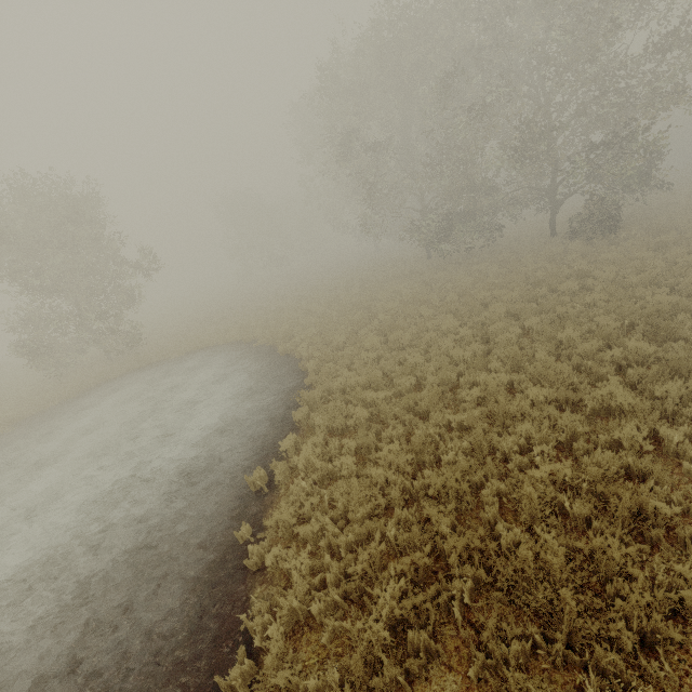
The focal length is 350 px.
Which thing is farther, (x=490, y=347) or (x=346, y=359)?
(x=346, y=359)

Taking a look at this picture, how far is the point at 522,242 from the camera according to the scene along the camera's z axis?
23.8 meters

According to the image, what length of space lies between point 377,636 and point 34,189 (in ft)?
88.5

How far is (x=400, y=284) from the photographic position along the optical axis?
20.7m

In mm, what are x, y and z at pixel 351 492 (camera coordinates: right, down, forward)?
(102, 2509, 5926)

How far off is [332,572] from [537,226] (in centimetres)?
3302

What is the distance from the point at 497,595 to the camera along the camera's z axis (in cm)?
417

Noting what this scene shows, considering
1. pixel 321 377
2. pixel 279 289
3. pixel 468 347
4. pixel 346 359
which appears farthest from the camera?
pixel 279 289

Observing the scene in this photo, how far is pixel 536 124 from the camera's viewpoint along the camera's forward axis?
17.9m

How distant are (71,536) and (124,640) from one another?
3948 millimetres

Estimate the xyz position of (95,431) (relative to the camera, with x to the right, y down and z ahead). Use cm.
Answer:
(-966, 332, 1335)

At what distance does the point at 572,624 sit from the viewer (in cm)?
357

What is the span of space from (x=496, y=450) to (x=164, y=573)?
6368 mm

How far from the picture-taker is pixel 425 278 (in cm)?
2166

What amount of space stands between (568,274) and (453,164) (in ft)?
36.3

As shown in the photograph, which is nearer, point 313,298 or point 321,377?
point 321,377

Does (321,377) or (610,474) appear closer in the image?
(610,474)

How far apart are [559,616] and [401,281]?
20.3 m

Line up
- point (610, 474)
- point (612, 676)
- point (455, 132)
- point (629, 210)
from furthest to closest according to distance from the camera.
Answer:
point (629, 210) → point (455, 132) → point (610, 474) → point (612, 676)

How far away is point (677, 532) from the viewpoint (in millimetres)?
4219

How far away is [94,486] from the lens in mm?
9633

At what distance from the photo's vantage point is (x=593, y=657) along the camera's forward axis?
11.1ft
